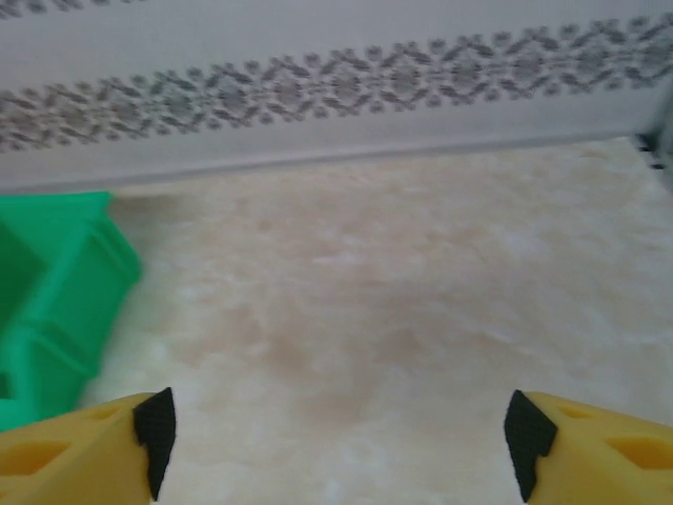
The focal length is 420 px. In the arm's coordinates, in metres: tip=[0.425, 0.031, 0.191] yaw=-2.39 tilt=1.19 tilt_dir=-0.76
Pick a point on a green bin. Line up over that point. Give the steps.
Green bin: pixel (53, 296)
Going straight down, the gripper lands: below the image
Gap right in the image ≈ -0.202 m
Gap up in the image ≈ 0.125 m
Image right, in the arm's axes = (cos(yaw), sin(yaw)) = (cos(-2.39), sin(-2.39)) = (-0.731, -0.683)
Image up, in the arm's axes = (-sin(yaw), cos(yaw)) = (0.683, -0.731)
Move = gap right × image right + gap up × image up = -0.202 × (-0.731, -0.683) + 0.125 × (0.683, -0.731) = (0.233, 0.047) m
Target = tip + move = (0.425, 0.031) + (0.233, 0.047) = (0.658, 0.078) m
Length of the move = √(0.233² + 0.047²) = 0.238 m
Lined up already (within 0.02 m)? 0.238 ≥ 0.02, so no
